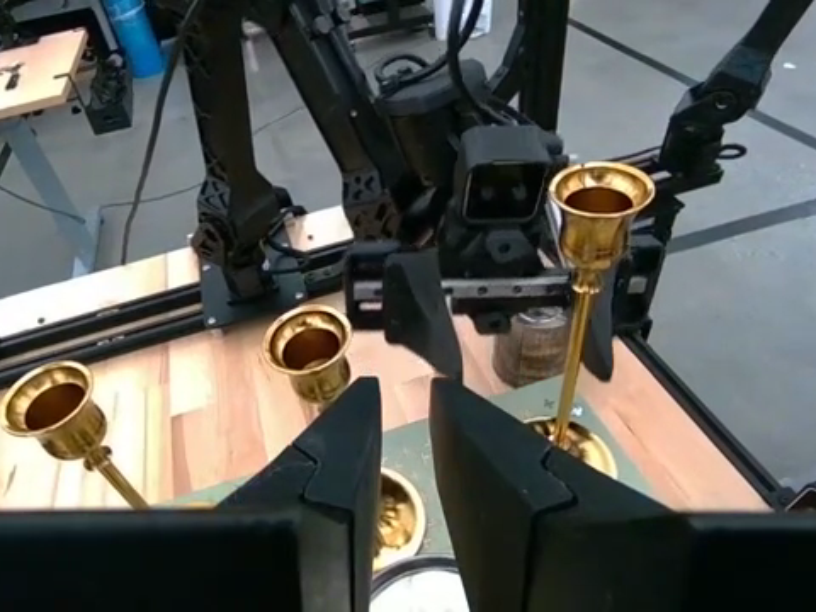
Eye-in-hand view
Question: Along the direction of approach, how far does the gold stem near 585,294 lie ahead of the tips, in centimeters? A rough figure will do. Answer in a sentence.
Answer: For the fingertips to be even with the gold stem near 585,294, the arm must advance 11 centimeters.

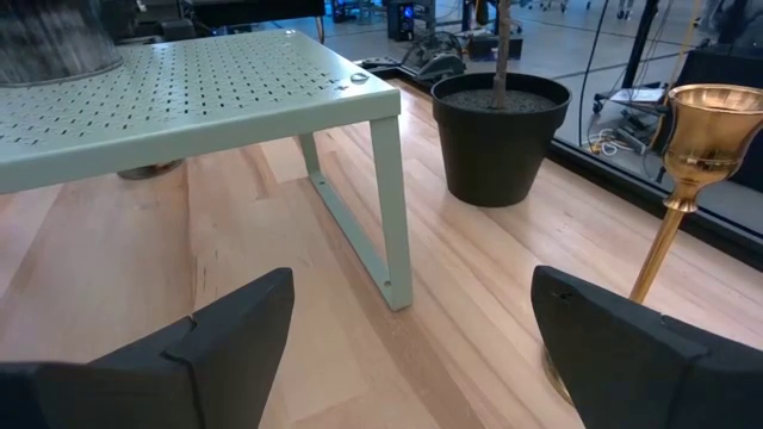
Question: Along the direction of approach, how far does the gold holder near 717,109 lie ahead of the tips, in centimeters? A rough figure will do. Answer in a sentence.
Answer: For the fingertips to be even with the gold holder near 717,109, the arm must advance 4 centimeters.

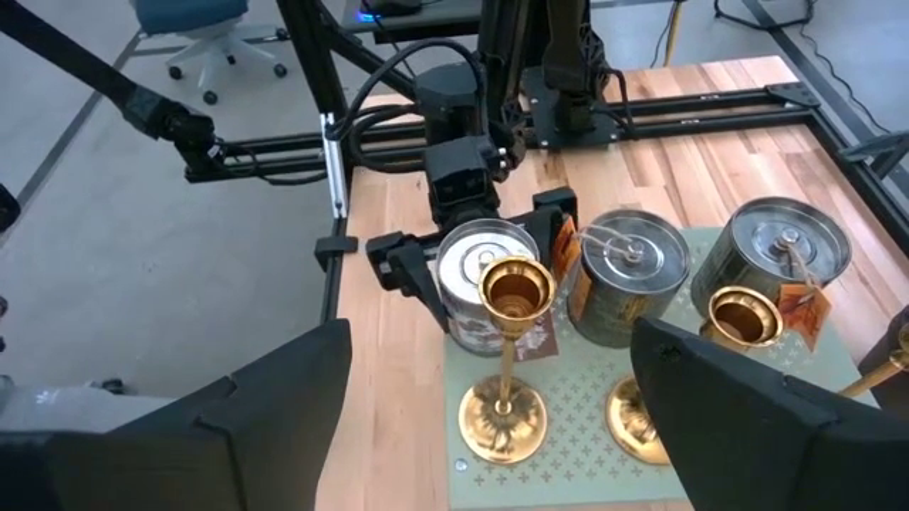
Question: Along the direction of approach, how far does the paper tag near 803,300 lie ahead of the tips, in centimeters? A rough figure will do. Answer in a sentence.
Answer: For the fingertips to be even with the paper tag near 803,300, the arm must advance 18 centimeters.

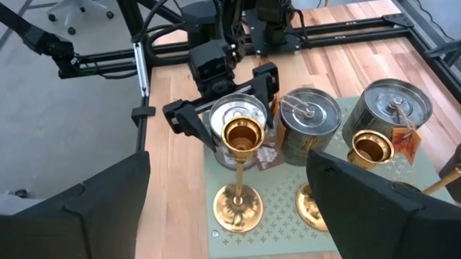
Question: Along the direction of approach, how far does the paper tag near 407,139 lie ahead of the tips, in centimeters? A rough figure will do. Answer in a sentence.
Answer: For the fingertips to be even with the paper tag near 407,139, the arm must advance 18 centimeters.

